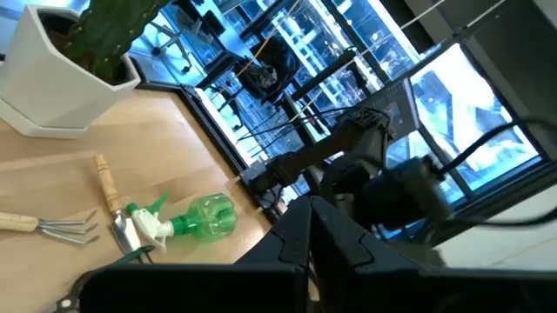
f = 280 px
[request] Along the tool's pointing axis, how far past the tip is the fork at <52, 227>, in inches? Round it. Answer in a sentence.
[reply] Ignoring sideways offset, the fork at <52, 227> is ahead of the fingertips along the gripper's pointing direction by 8 inches.
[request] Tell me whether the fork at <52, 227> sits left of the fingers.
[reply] Yes.
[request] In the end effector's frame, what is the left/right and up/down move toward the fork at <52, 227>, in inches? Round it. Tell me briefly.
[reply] It's 11 inches to the left and 5 inches down.
